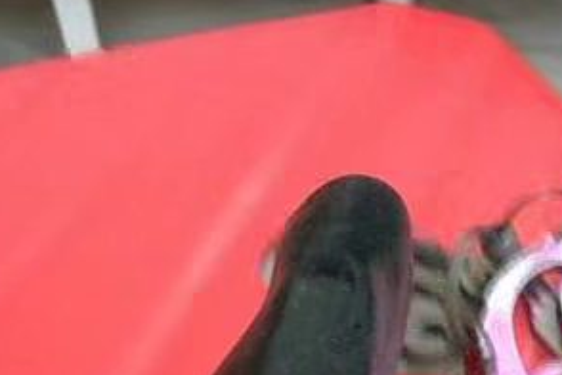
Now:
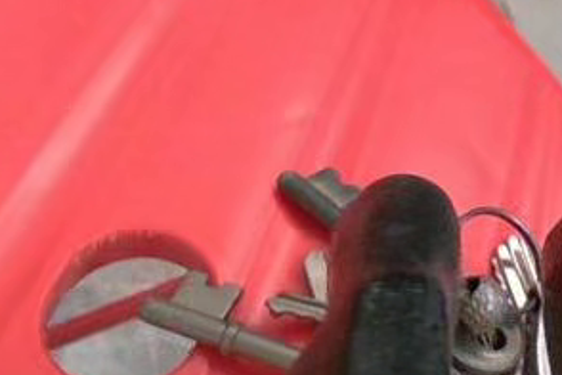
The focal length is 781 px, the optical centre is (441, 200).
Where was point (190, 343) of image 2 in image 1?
hidden
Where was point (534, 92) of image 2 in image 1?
out of view
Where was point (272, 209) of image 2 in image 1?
hidden
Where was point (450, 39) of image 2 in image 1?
[501, 120]
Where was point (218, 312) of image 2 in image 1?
hidden
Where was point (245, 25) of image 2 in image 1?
[356, 114]
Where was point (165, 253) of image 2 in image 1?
hidden
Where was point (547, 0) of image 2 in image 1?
out of view
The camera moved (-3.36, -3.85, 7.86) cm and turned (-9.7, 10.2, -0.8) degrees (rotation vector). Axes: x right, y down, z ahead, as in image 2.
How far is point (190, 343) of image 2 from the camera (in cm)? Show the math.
Same point in image 1: hidden, so can't triangulate
Depth ≈ 15.4 cm
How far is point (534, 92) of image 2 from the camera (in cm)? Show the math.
Same point in image 1: out of view, so can't triangulate
Depth ≈ 22.7 cm
